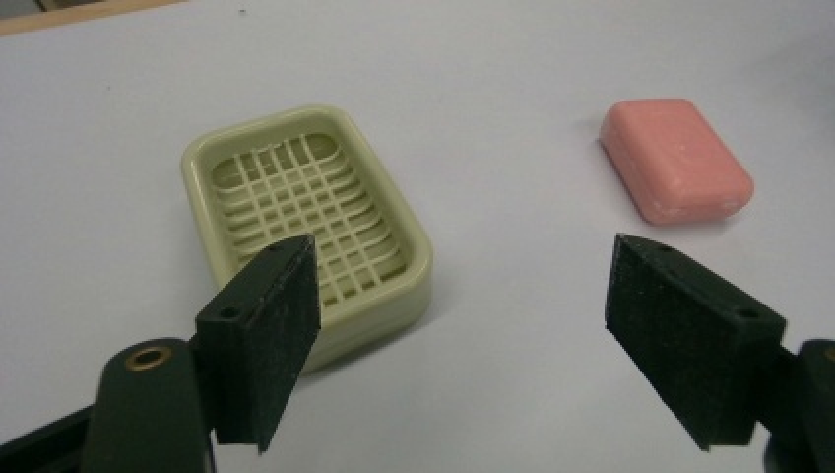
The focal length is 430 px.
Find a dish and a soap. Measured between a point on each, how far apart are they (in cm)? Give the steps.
Dish: at (304, 211), depth ≈ 20.3 cm
Soap: at (676, 156), depth ≈ 22.4 cm
Gap across the image ≈ 19.3 cm
Depth gap = 22.4 - 20.3 = 2.1 cm
Total distance = sqrt(gap across the image^2 + depth gap^2) = sqrt(19.3^2 + 2.1^2) = 19.4 cm
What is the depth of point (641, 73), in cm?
31.4
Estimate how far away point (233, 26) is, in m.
0.32
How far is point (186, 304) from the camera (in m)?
0.19
